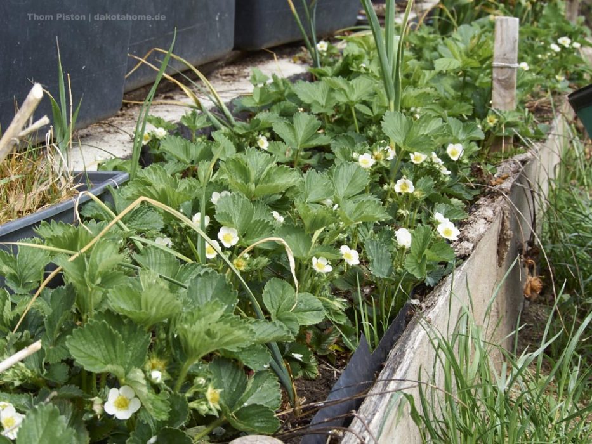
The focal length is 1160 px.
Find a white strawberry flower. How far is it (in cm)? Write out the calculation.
Location: (122, 403)
Opposite edges: (104, 408), (138, 399)
Span in the image = √((138 − 104)² + (408 − 399)²) = 35 px
Physical span ≈ 3.0 cm
Distance = focal length × physical span / span in the image = 1160 × 3.0 / 35 = 99.4 cm
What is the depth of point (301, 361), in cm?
115.2
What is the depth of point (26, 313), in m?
1.03
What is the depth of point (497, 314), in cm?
144.3
